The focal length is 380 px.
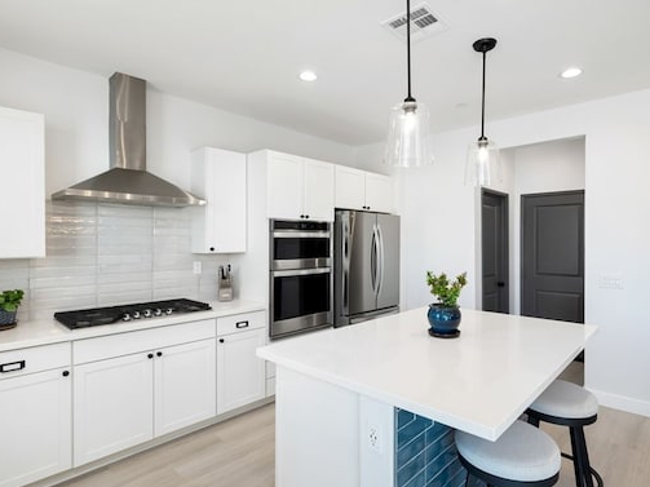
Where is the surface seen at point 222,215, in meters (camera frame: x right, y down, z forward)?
(-0.87, -0.25, 3.44)

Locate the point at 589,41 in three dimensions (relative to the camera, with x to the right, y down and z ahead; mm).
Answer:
(1642, -1247, 2235)

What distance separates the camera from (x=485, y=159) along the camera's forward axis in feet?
7.55

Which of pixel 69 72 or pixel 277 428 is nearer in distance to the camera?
pixel 277 428

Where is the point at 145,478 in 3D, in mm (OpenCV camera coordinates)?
(-1091, 1447, 2458)

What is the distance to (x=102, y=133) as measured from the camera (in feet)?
10.1

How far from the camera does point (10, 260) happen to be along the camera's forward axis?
2.69 meters

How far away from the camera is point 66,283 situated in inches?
115

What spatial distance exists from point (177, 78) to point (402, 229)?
9.25 feet

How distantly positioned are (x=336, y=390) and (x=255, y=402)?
2.00 metres

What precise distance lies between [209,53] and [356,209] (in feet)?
6.95

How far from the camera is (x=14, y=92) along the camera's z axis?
2.74m

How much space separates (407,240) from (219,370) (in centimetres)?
256

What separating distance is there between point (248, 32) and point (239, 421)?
112 inches

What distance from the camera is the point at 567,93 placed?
3.07 meters

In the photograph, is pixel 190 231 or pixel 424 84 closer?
pixel 424 84

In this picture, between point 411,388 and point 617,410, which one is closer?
point 411,388

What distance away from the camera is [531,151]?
4646 millimetres

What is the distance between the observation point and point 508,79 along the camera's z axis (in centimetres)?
282

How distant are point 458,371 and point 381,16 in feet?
6.10

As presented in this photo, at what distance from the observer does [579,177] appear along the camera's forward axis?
4.26 m

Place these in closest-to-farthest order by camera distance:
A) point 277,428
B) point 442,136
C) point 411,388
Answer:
point 411,388
point 277,428
point 442,136

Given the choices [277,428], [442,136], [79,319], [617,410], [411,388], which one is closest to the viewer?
[411,388]
